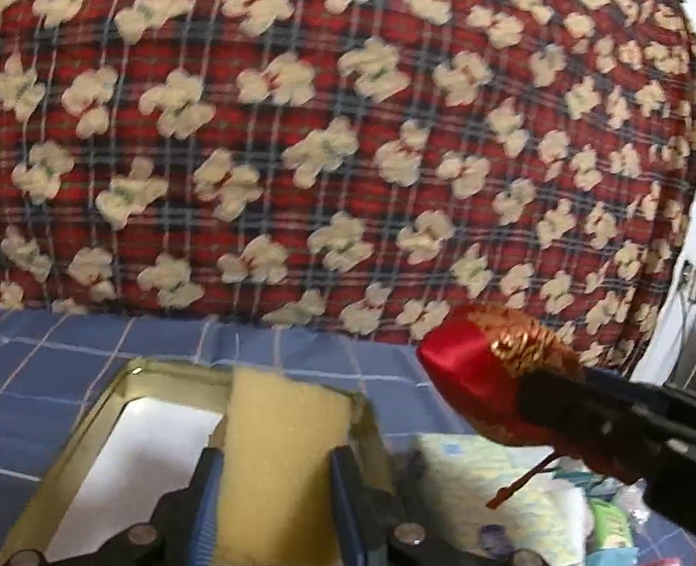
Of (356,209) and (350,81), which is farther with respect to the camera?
(356,209)

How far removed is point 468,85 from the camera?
0.427 meters

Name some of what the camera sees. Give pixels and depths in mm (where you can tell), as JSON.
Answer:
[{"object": "red patterned blanket", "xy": [222, 108], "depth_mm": 365}, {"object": "tissue pack", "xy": [502, 479]}, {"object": "gold-rimmed tray", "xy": [80, 434], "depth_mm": 189}, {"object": "red pouch", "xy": [482, 369], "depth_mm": 137}, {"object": "yellow sponge", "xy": [280, 472], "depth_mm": 102}]

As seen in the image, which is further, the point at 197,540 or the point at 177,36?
the point at 177,36

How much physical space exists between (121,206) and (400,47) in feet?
1.157

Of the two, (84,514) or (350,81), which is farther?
(350,81)

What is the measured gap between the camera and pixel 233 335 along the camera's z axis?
446 mm

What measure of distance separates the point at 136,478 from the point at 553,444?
245 mm

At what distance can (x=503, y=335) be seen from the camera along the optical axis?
14.1cm

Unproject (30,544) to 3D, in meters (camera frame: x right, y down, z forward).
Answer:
(-0.152, 0.122, 0.114)

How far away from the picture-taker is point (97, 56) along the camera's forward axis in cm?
30.5

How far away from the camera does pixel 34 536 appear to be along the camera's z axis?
0.120 m

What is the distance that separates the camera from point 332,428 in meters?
0.121

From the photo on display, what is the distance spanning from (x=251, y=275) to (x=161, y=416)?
21.2cm

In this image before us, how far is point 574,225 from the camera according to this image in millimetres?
566

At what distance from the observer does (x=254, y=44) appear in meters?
0.351

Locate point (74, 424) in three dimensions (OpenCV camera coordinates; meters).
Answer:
(-0.216, 0.106, 0.245)

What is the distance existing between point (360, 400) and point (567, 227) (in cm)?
47.5
